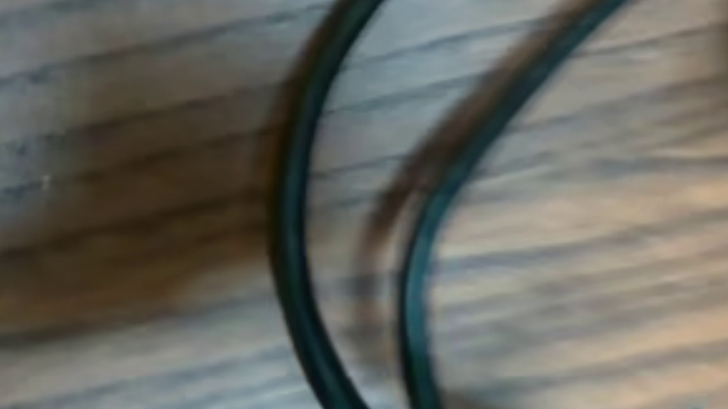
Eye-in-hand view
Please verify whether the lens is less than 9.4 cm from pixel x=279, y=41.
no
the depth at pixel x=367, y=299? Reply in plain English.
12.7 cm, roughly.
Calculate the distance from pixel x=340, y=382 to pixel x=367, y=299. Reply in plain English.
It's about 1.3 cm.
How far does pixel x=141, y=299 sit from pixel x=279, y=41? Reply in plain English.
It's about 4.2 cm.
Camera-to-pixel x=340, y=382 range? Reply in plain English.
I'd say 12.7 cm.
